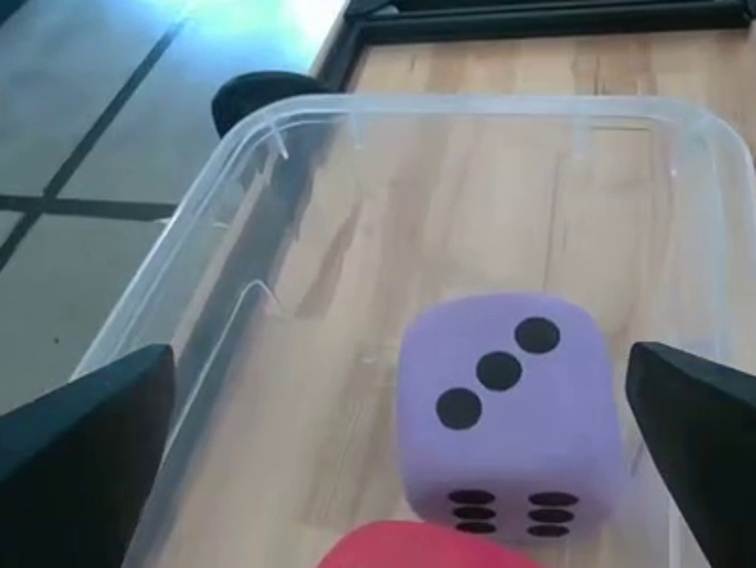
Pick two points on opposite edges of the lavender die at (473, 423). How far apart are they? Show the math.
Physical size ≈ 7.6 cm
Edges: (398, 430), (614, 411)
Apparent size = √((614 - 398)² + (430 - 411)²) = 217 px
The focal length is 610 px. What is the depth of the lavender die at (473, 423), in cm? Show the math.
Distance = focal length · physical size / apparent size = 610 · 7.6 / 217 = 21.4 cm
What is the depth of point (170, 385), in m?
0.10
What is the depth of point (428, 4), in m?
0.56
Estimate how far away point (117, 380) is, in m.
0.09
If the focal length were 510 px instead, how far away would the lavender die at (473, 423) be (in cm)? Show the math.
Distance = focal length · physical size / apparent size = 510 · 7.6 / 217 = 17.9 cm
